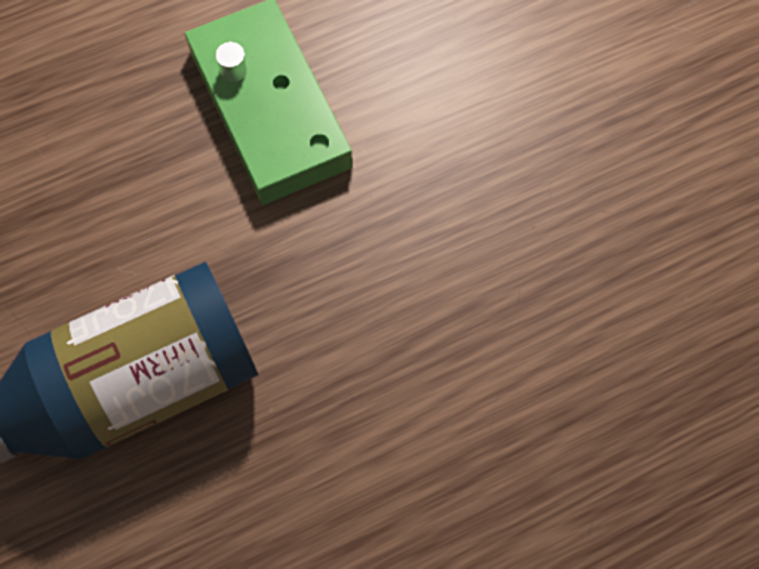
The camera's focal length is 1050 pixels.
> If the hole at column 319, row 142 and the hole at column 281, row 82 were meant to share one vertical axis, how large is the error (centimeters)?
3.9cm
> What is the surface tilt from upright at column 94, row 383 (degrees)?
70°
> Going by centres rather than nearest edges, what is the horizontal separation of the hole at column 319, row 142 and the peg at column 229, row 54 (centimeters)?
5.9cm
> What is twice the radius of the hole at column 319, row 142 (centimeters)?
1.0cm
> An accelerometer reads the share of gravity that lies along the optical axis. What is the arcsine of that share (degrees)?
71°
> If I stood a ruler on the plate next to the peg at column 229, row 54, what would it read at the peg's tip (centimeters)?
1.5cm
